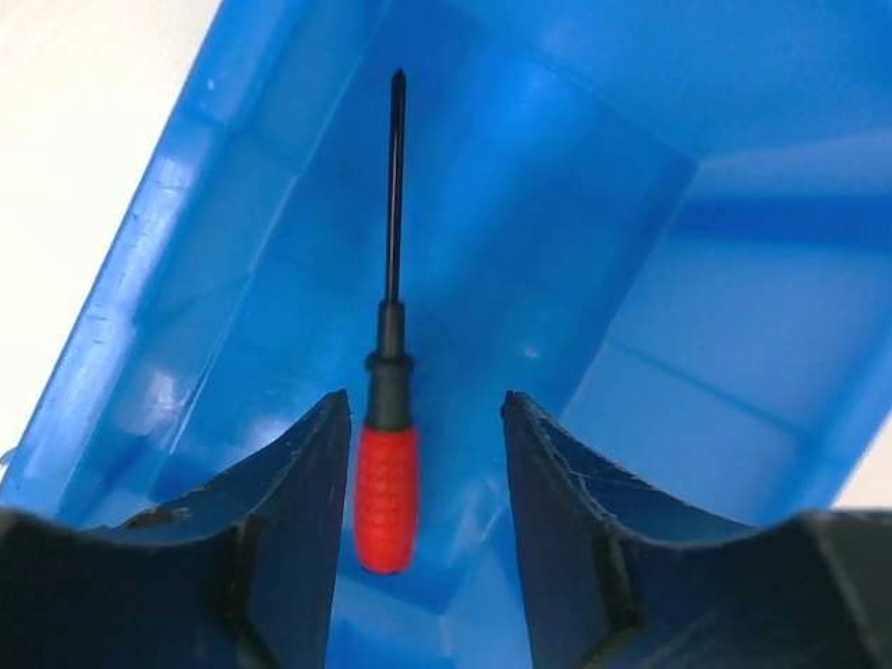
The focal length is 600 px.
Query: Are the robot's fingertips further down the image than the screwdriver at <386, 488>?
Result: No.
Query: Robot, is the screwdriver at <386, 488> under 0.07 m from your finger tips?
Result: Yes.
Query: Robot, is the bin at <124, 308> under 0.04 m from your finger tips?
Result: No.
